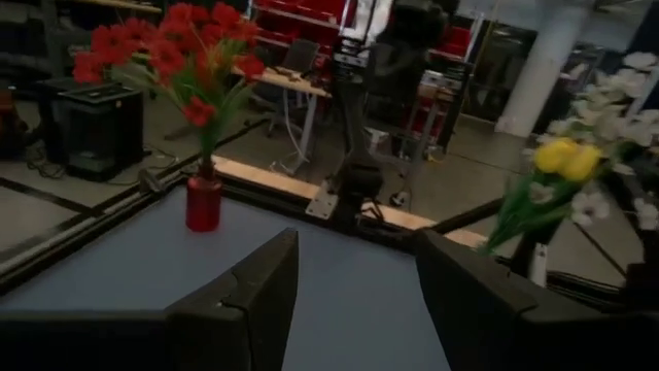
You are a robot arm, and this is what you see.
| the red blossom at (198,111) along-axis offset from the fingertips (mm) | 308 |
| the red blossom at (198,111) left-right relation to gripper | left |
